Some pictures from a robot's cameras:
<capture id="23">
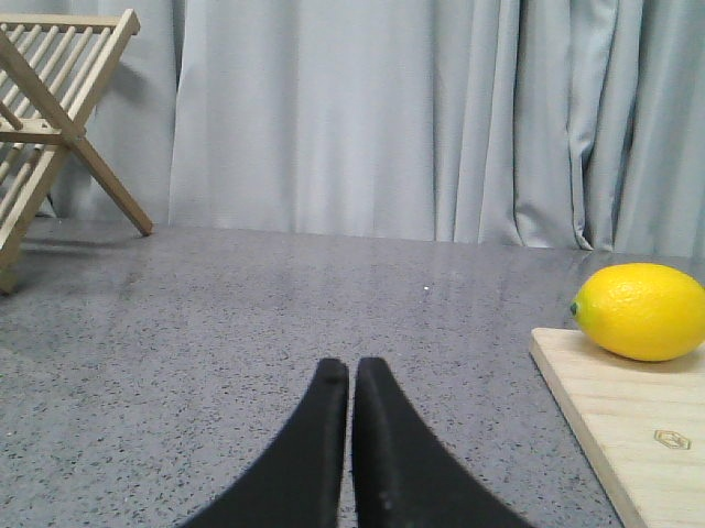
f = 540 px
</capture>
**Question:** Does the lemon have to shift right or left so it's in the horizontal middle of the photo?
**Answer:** left

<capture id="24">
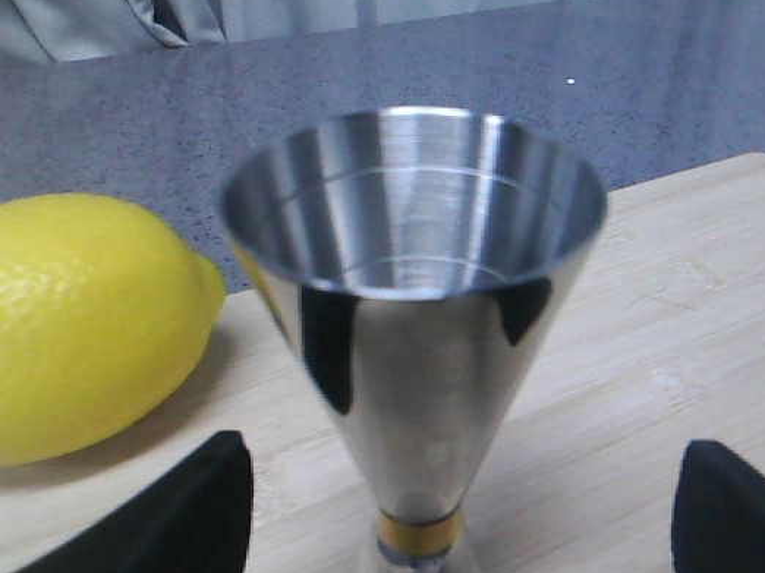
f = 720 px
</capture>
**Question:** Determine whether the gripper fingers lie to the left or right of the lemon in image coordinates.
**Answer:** right

